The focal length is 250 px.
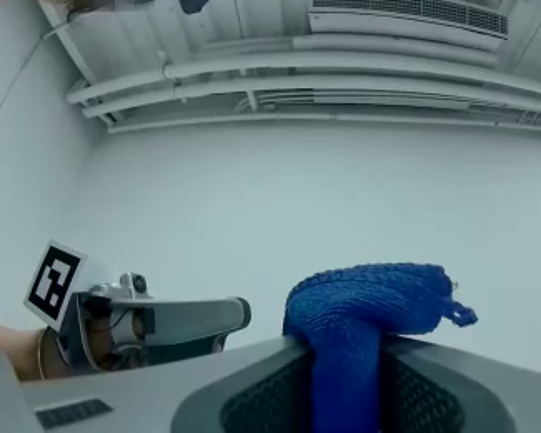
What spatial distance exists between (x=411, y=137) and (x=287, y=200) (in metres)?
1.04

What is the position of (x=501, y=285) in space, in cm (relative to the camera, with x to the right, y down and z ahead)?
(130.7, 42.7, 102.1)

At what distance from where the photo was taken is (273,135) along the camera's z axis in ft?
6.03

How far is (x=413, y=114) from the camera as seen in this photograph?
158.7 centimetres

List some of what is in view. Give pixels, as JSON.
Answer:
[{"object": "blue cloth", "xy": [365, 302]}]

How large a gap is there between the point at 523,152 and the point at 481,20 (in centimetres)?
116.3

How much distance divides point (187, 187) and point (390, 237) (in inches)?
54.23

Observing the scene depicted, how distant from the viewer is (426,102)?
5.042 feet

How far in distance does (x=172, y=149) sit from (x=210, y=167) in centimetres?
42.5

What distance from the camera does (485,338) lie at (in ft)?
3.08

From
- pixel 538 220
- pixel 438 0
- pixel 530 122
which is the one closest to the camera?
pixel 438 0

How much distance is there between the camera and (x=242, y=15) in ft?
4.84

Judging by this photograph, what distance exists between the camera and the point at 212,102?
80.85 inches

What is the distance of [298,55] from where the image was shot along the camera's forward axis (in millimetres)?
1378

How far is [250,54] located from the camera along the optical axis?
4.883ft

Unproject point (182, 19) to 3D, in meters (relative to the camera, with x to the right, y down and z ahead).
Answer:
(-0.700, -1.337, 1.541)

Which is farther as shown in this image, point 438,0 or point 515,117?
point 515,117

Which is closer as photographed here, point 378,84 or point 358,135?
point 378,84
